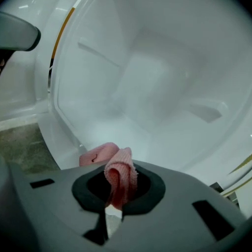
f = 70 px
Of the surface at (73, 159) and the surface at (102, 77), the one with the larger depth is the surface at (102, 77).
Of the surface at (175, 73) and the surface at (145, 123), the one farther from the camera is the surface at (145, 123).
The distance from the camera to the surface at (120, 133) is 18.5 centimeters.
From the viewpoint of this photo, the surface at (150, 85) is 17.4 centimeters away.
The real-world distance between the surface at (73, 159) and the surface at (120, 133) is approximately 11.9 centimeters.
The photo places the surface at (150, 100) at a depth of 18.7 centimeters.
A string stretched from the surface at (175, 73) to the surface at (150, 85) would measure 6.8 centimeters.
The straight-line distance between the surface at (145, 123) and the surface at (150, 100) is 6.7 centimeters.
